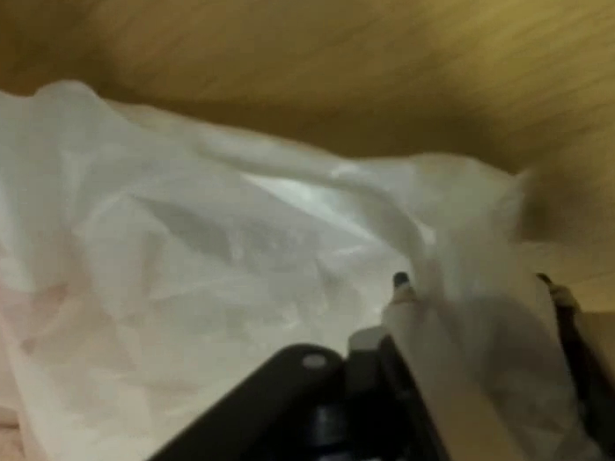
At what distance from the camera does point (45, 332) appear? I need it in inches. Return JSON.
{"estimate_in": 8.6}
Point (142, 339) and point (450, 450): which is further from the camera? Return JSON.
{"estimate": "point (142, 339)"}
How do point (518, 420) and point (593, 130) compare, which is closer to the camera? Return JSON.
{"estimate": "point (518, 420)"}
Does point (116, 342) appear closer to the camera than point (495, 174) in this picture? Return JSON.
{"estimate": false}
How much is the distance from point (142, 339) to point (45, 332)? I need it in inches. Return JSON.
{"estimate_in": 1.2}
